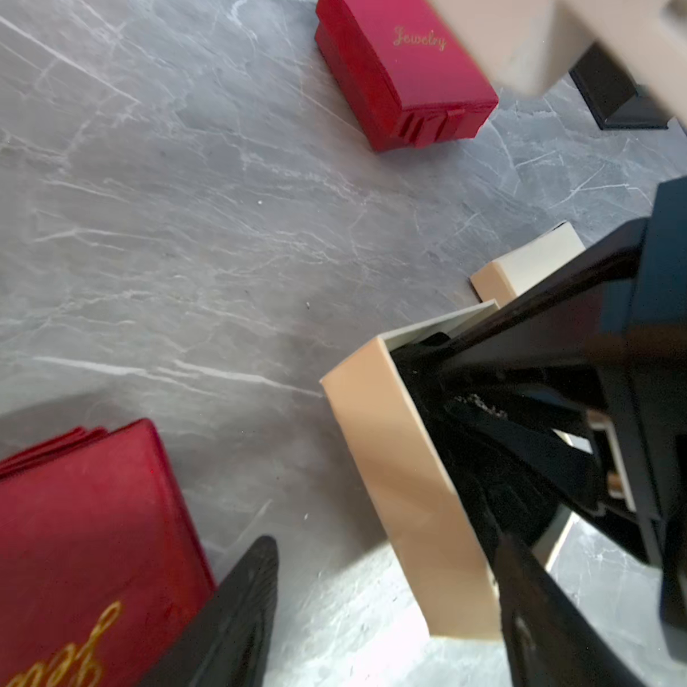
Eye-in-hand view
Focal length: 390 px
how far ahead of the gripper tips is the open cream cardboard jewellery box at (400, 475) along its axis
(in centimeters)
Around 3 cm to go.
